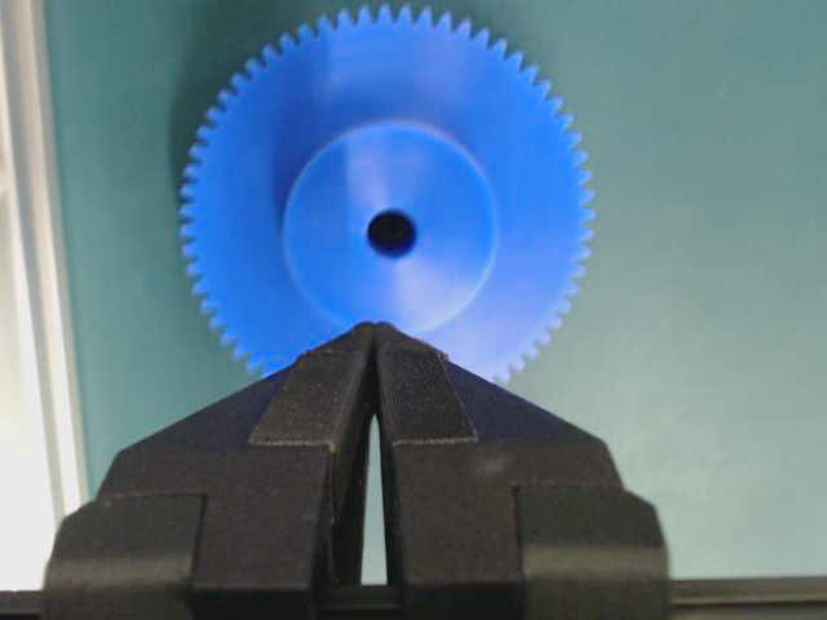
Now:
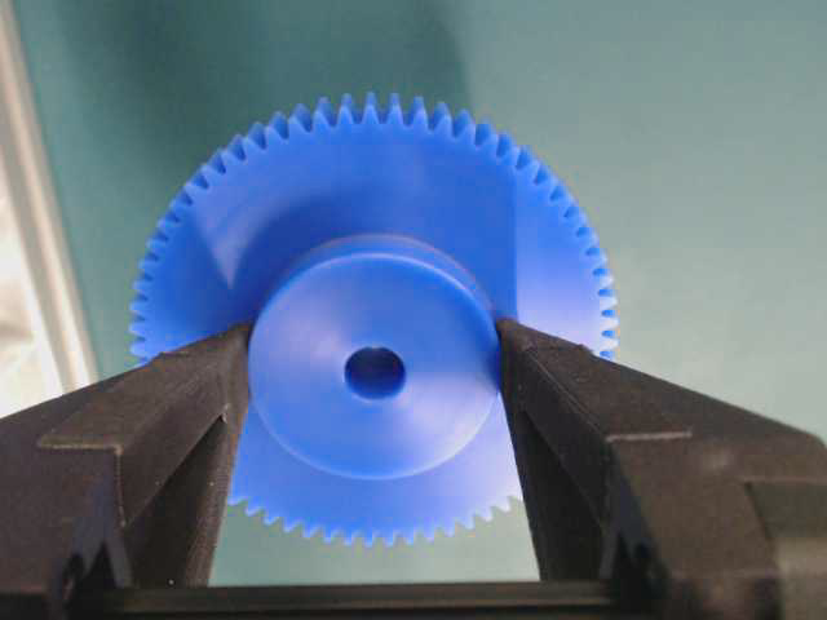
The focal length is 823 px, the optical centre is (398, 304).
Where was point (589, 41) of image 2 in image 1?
out of view
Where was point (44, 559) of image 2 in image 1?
on the gripper
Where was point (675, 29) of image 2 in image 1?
out of view
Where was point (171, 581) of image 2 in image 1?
on the gripper
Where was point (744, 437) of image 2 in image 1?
on the gripper
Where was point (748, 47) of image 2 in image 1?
out of view
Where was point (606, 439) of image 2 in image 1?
on the gripper
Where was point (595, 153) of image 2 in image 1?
[655, 50]
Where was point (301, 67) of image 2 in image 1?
out of view
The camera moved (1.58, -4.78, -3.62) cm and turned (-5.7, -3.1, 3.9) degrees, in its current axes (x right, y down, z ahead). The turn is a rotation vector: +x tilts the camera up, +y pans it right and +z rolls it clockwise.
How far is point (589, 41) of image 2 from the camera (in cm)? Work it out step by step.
Match in image 1: out of view, so can't triangulate
Depth ≈ 22.6 cm
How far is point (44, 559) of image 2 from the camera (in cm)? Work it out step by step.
Match in image 1: it moves with the camera, so can't triangulate
Depth ≈ 7.8 cm
